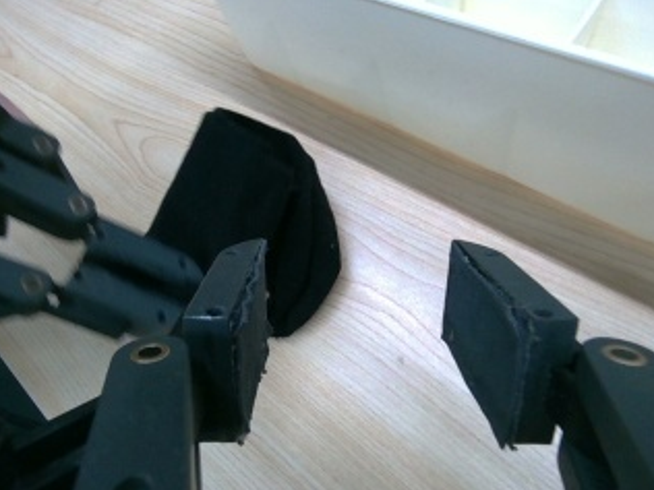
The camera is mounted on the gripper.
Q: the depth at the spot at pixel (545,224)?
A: 18.0 centimeters
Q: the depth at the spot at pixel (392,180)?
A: 20.4 centimeters
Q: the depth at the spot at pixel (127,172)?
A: 24.4 centimeters
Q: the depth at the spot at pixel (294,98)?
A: 24.0 centimeters
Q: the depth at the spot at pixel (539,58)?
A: 12.4 centimeters
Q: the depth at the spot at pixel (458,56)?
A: 14.3 centimeters
